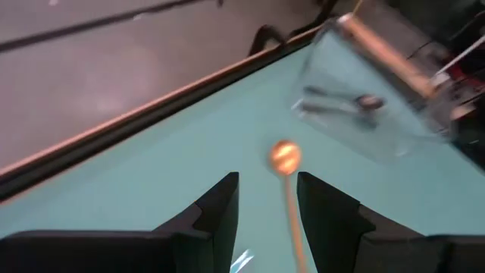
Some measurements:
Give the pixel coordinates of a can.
Can not found.

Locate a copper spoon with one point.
286,156

